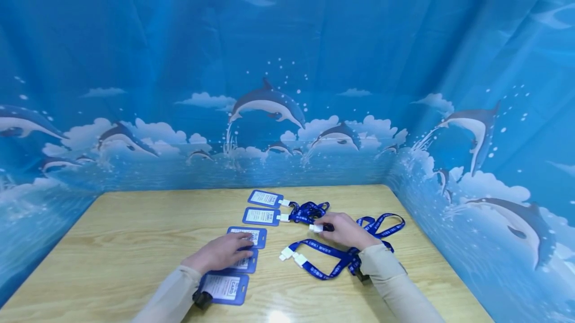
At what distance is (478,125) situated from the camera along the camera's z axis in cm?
49.4

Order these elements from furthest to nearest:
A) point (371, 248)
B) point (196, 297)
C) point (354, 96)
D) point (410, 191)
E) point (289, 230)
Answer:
point (410, 191)
point (289, 230)
point (354, 96)
point (371, 248)
point (196, 297)

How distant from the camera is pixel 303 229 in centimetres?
62.6

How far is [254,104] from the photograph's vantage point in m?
0.523

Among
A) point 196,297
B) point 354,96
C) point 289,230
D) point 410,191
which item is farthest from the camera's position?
point 410,191

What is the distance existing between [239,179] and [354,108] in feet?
1.429

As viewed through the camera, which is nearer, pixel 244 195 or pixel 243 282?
pixel 243 282

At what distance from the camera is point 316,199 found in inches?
28.87

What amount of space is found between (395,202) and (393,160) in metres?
0.166

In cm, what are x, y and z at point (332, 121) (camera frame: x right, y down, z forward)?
(12.3, -12.4, 58.5)

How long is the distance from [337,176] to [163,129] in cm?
56.2

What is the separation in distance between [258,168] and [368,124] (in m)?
0.361

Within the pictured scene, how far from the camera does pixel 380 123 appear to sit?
0.604 meters

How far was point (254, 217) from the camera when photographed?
25.65 inches

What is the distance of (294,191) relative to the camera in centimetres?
77.2

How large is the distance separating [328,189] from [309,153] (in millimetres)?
211

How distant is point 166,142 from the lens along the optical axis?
0.565 m

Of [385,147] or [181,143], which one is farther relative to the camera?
[385,147]

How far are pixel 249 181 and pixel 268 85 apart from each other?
36.6 centimetres

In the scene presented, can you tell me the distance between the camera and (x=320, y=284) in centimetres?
49.6

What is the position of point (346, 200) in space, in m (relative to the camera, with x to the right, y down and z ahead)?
(0.203, 0.149, 0.736)

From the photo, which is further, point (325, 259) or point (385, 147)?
point (385, 147)

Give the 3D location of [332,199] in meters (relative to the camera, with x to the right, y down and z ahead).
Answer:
(0.153, 0.146, 0.736)
